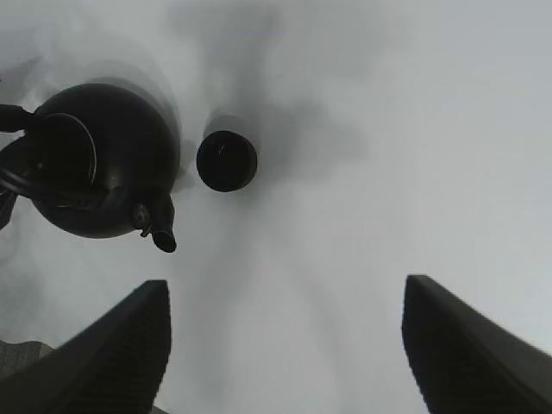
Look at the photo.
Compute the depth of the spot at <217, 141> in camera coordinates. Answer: It's about 37.5 cm away.
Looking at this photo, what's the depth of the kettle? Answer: Close to 33.8 cm.
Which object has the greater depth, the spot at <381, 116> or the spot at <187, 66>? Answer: Probably the spot at <187, 66>.
